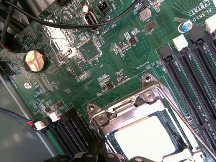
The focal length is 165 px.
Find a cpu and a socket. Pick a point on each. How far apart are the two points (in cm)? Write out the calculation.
Cpu: at (144, 138), depth ≈ 14.5 cm
Socket: at (141, 96), depth ≈ 13.8 cm
Offset in the image plane ≈ 3.7 cm
Depth offset = 14.5 − 13.8 = 0.7 cm
Straight-line distance = √(offset in the image plane² + depth offset²) = √(3.7² + 0.7²) = 3.8 cm
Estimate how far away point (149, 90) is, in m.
0.134
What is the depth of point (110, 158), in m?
0.111
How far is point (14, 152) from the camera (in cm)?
14.4
